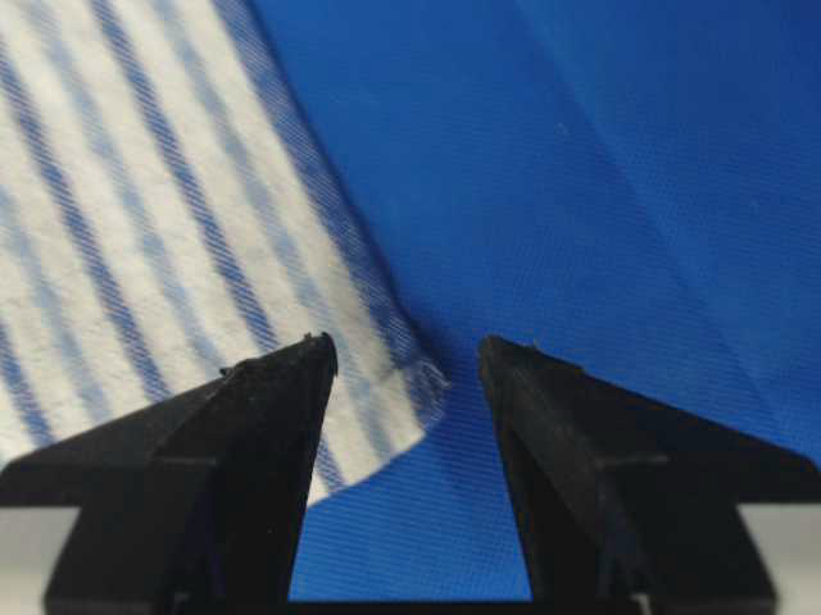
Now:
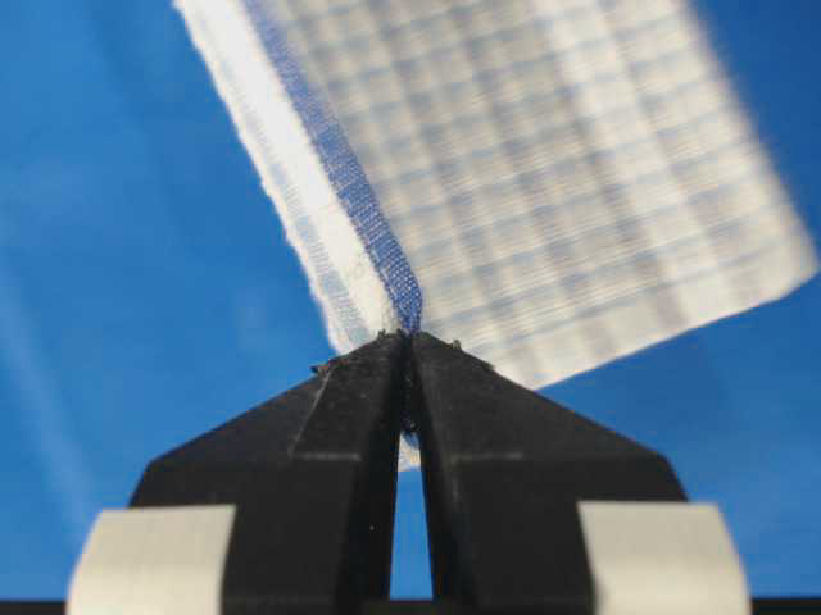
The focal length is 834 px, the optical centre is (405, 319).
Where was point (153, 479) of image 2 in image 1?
on the gripper
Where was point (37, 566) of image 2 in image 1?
out of view
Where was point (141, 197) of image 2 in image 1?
out of view
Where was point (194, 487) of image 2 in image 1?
on the gripper
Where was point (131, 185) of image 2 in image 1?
out of view
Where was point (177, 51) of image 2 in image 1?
out of view
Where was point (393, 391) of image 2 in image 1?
on the gripper
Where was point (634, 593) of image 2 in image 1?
on the gripper
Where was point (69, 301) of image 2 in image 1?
out of view
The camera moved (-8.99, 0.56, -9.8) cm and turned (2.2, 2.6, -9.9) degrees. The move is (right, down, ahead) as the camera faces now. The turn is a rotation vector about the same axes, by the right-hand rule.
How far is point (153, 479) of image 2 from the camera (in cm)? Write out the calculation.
Match in image 1: it moves with the camera, so can't triangulate
Depth ≈ 8.1 cm
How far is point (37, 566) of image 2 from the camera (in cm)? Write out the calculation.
Match in image 1: out of view, so can't triangulate
Depth ≈ 26.8 cm
